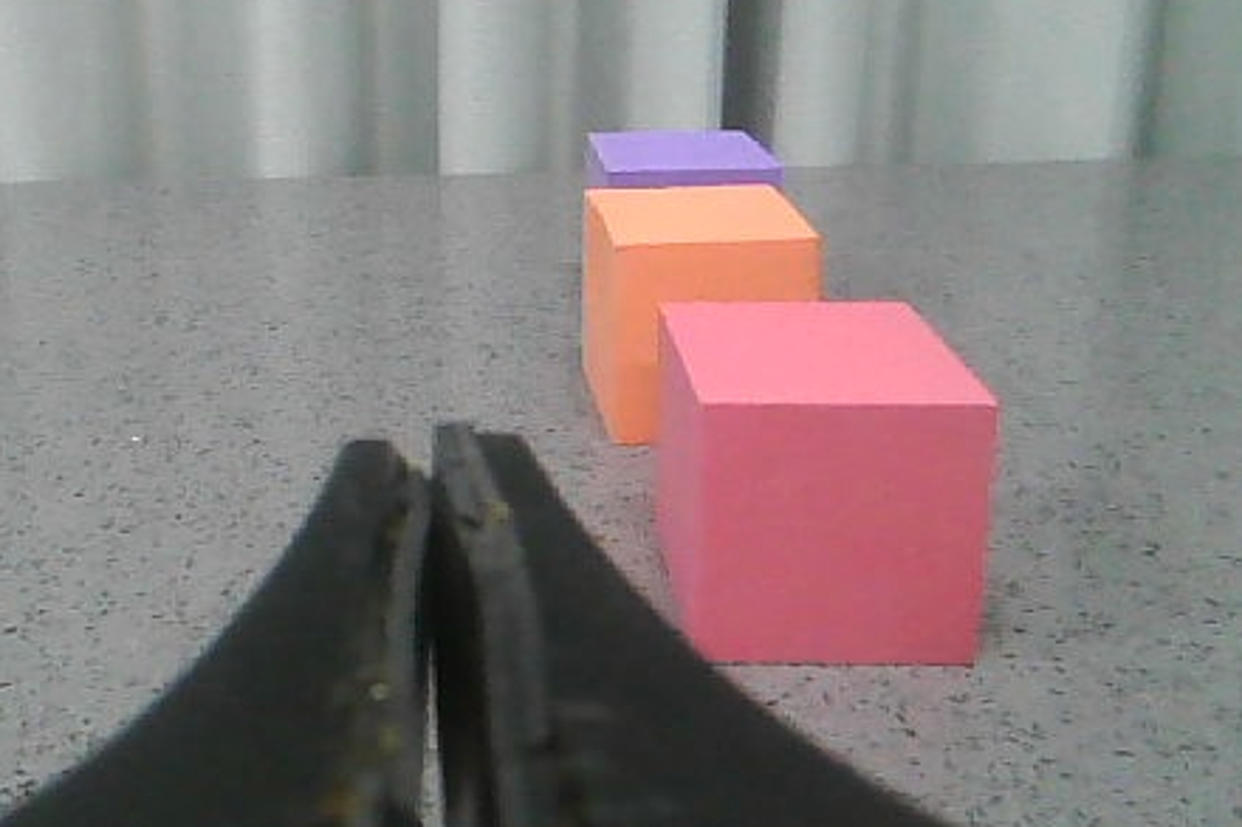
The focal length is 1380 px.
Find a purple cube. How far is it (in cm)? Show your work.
Position in the image: (622, 156)
Endpoints: (588, 159), (774, 159)
Size in the image = 774 − 588 = 186 px
Real size ≈ 6.5 cm
Distance from the camera = focal length × real size ÷ size in the image = 1380 × 6.5 ÷ 186 = 48.2 cm
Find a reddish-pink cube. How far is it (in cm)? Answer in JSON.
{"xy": [828, 433], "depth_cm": 28.4}
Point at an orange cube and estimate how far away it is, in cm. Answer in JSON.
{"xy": [659, 241], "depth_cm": 39.1}
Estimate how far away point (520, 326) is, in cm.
50.1
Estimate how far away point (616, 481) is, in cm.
38.3
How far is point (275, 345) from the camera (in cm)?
48.7
